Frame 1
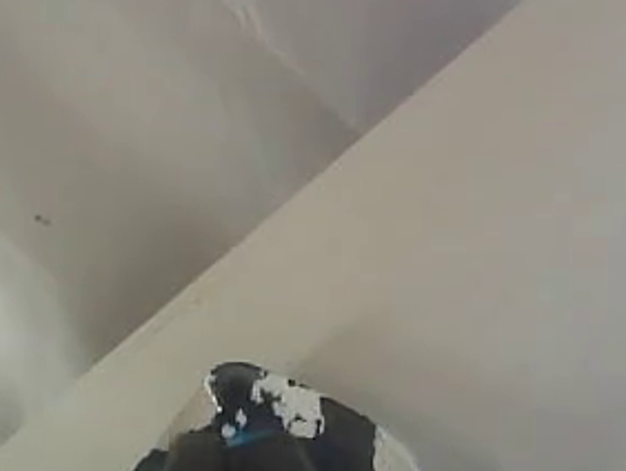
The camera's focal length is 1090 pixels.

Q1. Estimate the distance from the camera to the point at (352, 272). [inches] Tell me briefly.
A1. Around 24.3 inches.

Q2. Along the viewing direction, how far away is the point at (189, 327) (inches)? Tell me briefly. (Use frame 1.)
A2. The depth is 28.5 inches.

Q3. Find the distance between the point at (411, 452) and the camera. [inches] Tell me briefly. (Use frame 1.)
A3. I'd estimate 18.3 inches.

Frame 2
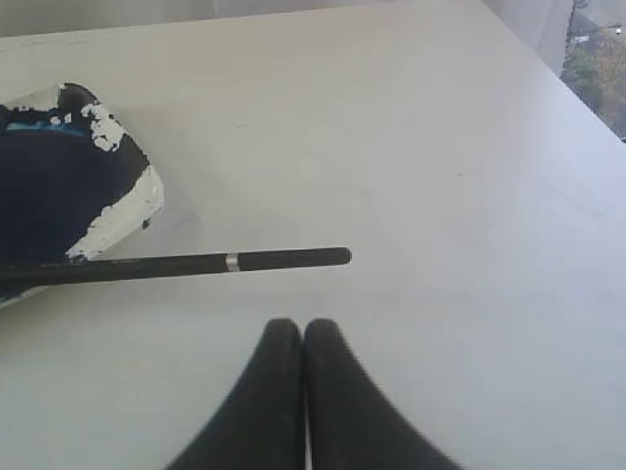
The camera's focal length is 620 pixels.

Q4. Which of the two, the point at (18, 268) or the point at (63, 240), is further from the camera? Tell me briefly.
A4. Farther: the point at (63, 240)

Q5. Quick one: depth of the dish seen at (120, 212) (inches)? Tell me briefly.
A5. The camera is 15.6 inches from the dish seen at (120, 212).

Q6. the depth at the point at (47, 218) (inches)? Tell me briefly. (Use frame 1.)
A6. Depth: 32.8 inches.

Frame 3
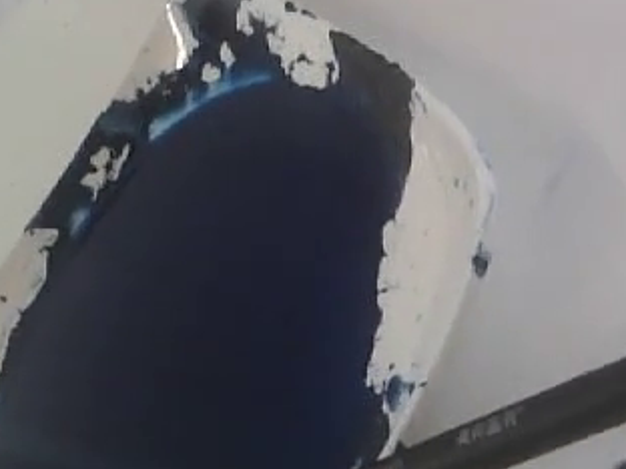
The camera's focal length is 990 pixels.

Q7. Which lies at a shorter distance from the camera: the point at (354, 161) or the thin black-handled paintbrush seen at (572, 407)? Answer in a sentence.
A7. The closer one is the thin black-handled paintbrush seen at (572, 407).

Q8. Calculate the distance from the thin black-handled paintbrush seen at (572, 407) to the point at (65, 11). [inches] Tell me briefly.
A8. Looks like 18.1 inches.

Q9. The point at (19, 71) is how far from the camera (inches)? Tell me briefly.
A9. 22.6 inches, roughly.

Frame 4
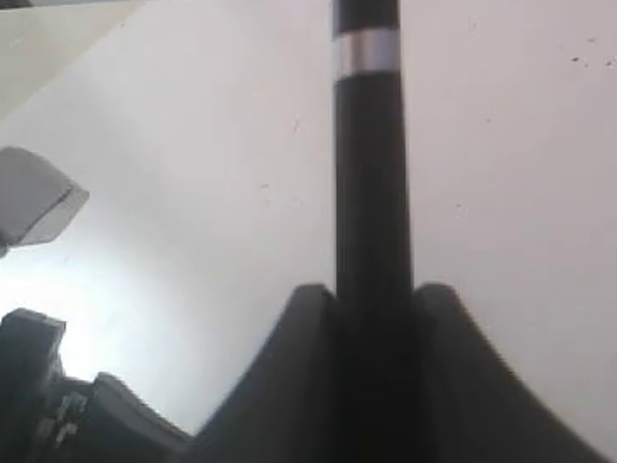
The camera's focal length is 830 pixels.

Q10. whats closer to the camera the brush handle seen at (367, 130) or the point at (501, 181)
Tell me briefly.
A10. Looks like the brush handle seen at (367, 130).

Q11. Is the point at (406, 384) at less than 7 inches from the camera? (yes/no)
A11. Yes

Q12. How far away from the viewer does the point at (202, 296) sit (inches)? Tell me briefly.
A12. That's 16.7 inches.

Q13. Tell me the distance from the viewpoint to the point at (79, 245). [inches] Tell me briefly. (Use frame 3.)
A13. About 16.2 inches from the camera.

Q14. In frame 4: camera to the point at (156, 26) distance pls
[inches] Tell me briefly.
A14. It's about 34.2 inches away.

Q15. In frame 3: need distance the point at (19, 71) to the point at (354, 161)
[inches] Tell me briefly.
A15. My estimate is 12.9 inches.

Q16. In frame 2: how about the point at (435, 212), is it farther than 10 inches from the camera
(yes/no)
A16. Yes

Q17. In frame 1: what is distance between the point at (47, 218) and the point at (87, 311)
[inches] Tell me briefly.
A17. Approximately 3.3 inches.

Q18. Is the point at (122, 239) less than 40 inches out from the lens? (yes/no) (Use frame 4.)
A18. Yes

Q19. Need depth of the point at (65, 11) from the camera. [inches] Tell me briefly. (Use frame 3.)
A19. Roughly 22.1 inches from the viewpoint.

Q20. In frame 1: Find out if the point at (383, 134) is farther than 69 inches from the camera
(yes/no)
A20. No

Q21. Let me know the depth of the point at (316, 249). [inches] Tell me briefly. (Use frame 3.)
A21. 11.8 inches from the camera.

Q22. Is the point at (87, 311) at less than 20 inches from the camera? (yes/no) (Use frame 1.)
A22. No

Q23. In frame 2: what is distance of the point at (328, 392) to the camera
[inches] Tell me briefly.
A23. The point at (328, 392) sits about 3.6 inches away.

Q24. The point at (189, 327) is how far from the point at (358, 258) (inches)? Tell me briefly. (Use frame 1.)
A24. Looks like 6.0 inches.

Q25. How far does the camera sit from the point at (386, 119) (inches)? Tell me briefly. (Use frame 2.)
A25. It's roughly 19.6 inches from the lens.

